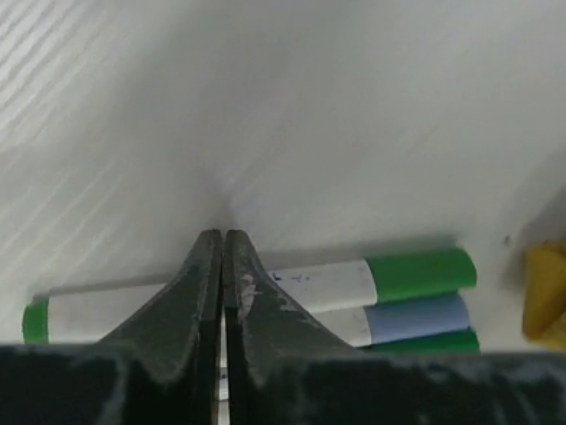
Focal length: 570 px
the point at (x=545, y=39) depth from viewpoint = 15 cm
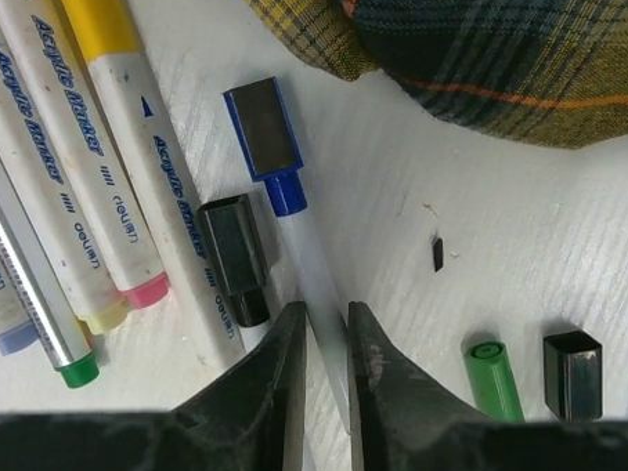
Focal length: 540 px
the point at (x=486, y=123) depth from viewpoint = 12 cm
